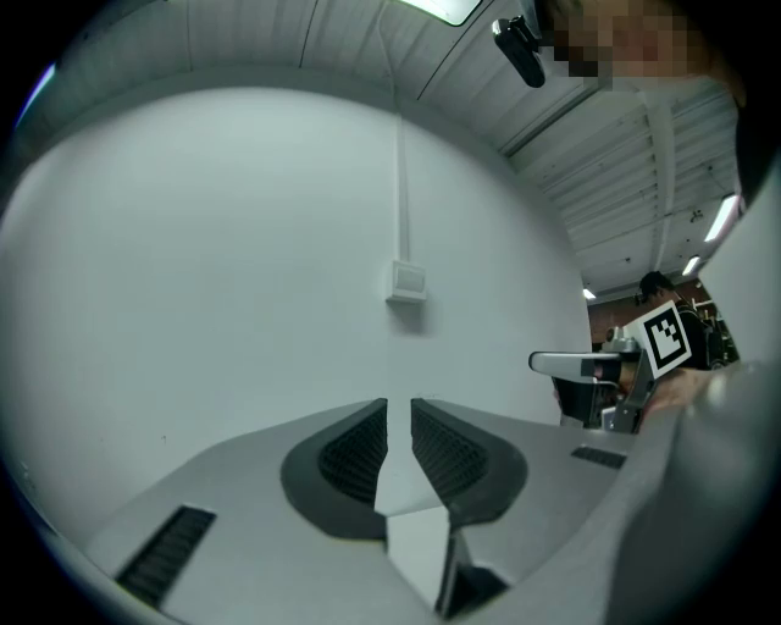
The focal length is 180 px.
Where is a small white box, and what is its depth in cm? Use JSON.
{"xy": [408, 278], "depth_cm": 39.3}
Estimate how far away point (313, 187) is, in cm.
38.5
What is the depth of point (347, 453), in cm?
6.9
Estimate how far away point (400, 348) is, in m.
0.409
